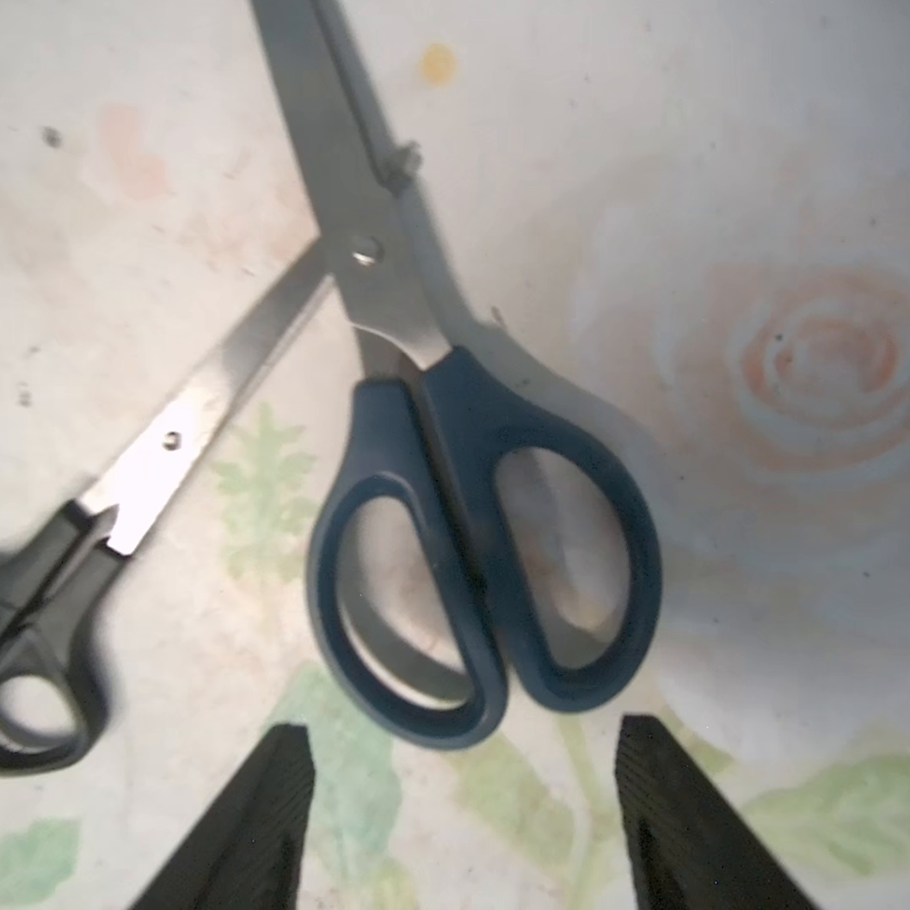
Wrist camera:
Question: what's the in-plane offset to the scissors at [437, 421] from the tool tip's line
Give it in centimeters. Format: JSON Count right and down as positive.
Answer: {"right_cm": -0.2, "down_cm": -3.6}

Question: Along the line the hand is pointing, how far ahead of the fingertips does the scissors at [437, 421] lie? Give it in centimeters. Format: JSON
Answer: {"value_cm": 3.5}

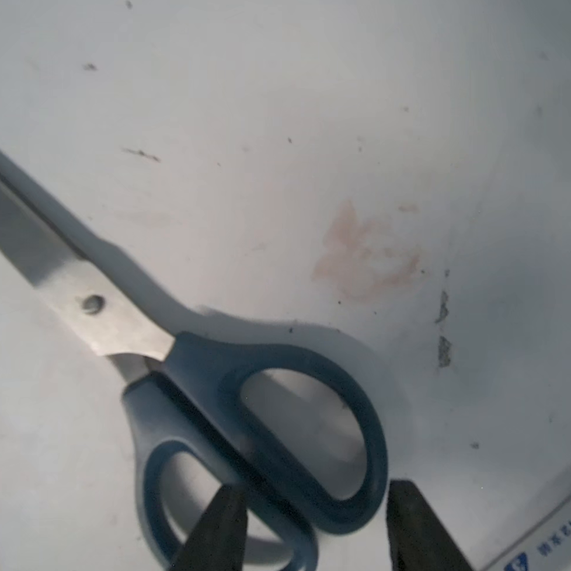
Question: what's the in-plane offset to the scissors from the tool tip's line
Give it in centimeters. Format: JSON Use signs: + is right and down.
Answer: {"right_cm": -3.4, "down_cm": -1.0}

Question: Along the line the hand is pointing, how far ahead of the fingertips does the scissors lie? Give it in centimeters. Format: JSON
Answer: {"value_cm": 1.8}

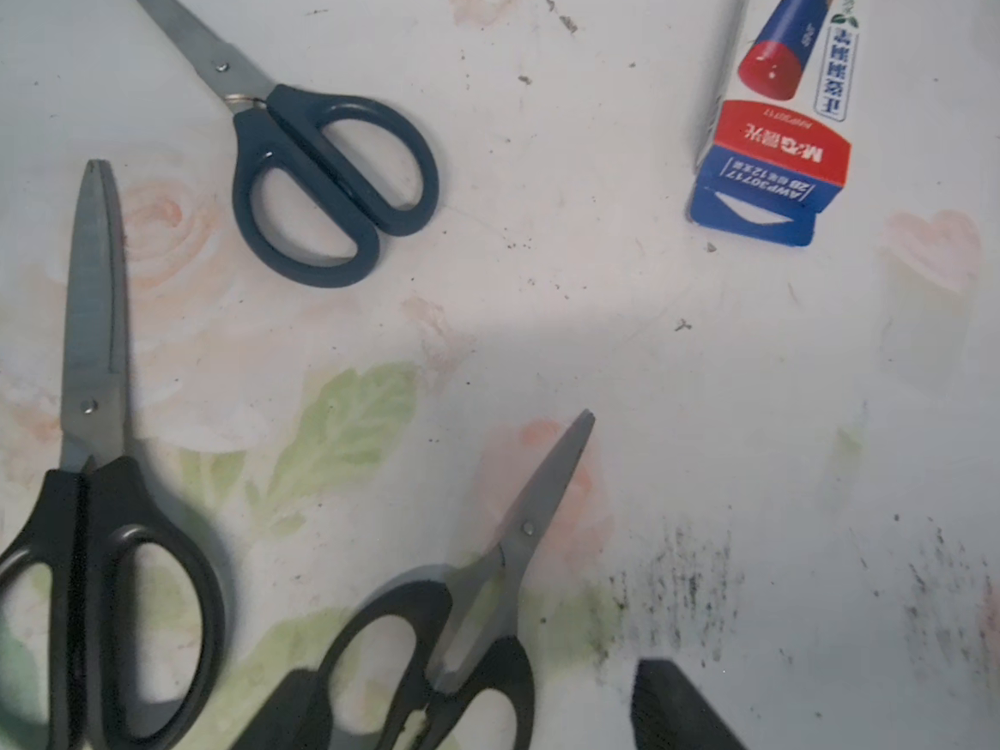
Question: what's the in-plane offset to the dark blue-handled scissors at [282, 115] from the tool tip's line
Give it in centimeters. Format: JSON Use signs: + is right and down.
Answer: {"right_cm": -6.3, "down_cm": -6.7}

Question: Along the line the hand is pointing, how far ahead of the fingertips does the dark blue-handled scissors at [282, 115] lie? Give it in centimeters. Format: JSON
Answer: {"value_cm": 15.0}

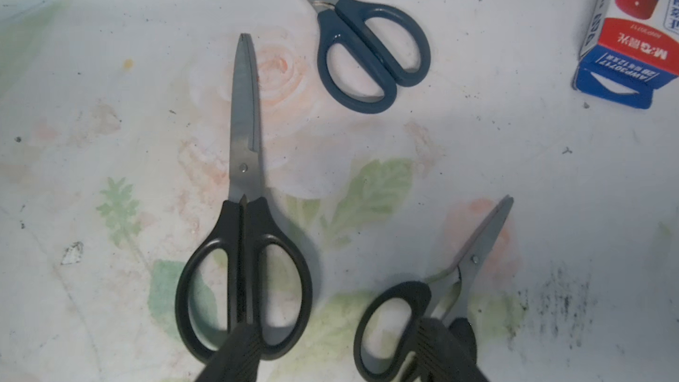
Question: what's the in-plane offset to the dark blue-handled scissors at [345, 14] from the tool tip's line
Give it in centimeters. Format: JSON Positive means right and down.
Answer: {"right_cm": 1.0, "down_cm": -7.0}

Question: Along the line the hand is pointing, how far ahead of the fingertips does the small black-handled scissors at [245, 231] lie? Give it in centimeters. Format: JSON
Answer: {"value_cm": 6.9}

